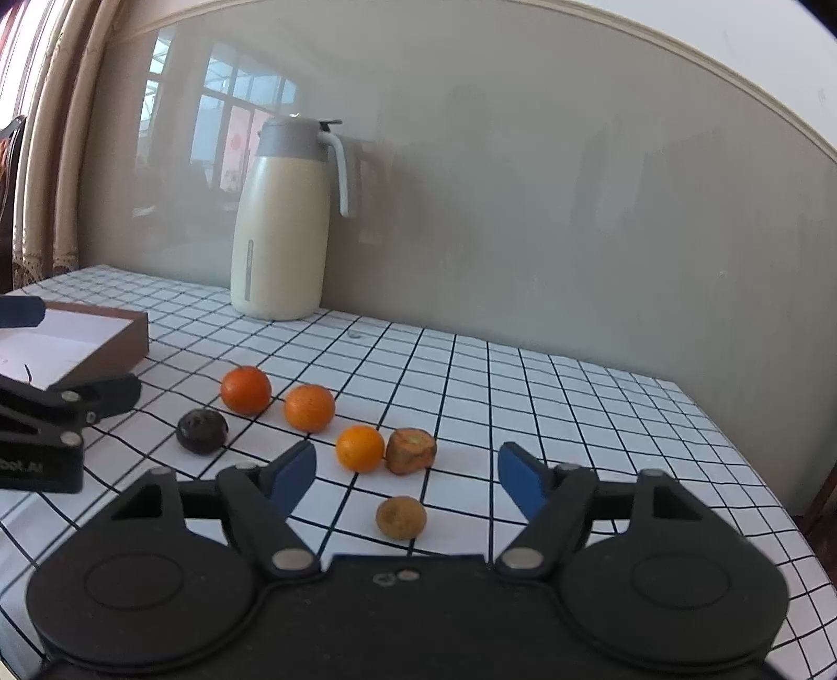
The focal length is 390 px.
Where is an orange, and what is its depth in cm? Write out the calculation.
Location: (309, 405)
Endpoints: (283, 408), (335, 408)
Apparent size = 335 - 283 = 52 px
Real size ≈ 4.0 cm
Distance = focal length × real size / apparent size = 390 × 4.0 / 52 = 30.0 cm
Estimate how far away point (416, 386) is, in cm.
40.4
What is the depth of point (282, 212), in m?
0.453
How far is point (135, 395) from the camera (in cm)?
15.0
